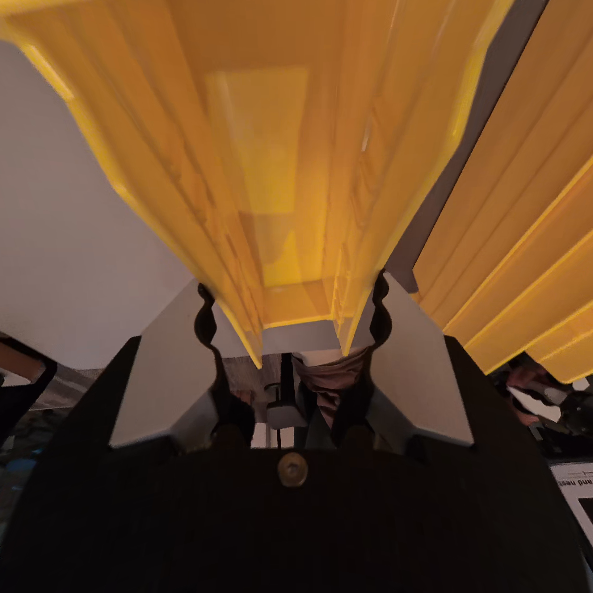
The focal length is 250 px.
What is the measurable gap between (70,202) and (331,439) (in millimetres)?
806

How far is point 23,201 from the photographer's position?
21.9 cm

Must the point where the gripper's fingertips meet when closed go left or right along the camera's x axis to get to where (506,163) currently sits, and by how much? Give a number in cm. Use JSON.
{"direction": "right", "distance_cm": 14.7}

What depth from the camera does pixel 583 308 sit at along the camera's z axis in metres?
0.130

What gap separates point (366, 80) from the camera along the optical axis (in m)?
0.105

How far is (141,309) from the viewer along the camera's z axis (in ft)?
1.139

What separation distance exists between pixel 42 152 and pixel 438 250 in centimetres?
35.3

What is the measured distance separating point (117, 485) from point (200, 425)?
0.064 feet

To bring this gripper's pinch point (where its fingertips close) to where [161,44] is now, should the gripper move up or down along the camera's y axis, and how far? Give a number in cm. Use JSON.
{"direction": "up", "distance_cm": 8.0}

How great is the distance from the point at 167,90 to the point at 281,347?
407 millimetres

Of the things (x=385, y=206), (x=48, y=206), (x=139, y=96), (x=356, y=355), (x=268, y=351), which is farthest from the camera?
(x=356, y=355)

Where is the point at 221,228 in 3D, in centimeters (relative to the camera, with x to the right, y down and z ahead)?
(-4.2, -3.8, 13.8)

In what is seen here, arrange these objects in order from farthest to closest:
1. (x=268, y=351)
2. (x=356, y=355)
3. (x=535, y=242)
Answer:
1. (x=356, y=355)
2. (x=268, y=351)
3. (x=535, y=242)

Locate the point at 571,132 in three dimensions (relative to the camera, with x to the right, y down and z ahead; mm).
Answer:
(145, -86, 131)

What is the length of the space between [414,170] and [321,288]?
21.2 cm

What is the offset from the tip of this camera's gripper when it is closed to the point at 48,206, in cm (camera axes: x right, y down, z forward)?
(-22.3, -6.6, 7.1)

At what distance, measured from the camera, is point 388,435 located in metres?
0.069

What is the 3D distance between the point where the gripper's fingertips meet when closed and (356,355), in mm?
495

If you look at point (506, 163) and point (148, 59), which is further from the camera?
point (506, 163)

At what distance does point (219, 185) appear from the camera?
0.148 meters

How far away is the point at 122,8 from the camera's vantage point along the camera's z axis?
0.237 feet

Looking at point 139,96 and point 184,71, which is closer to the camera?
point 139,96

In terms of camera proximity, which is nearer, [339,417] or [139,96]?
[139,96]

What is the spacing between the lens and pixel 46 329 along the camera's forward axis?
1.200ft

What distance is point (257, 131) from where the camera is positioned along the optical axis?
0.550 feet

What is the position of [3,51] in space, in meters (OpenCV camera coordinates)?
(-0.175, -0.147, 0.149)

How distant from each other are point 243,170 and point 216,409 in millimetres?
170
